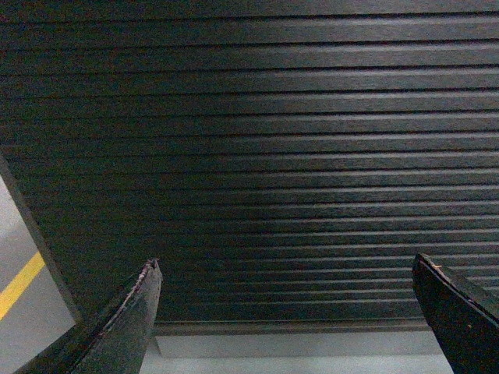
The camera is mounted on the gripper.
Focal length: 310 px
How far does the slatted checkout at <257, 156> sit from the gripper fingertips (cm)? Roughly is fine.
Answer: 27 centimeters
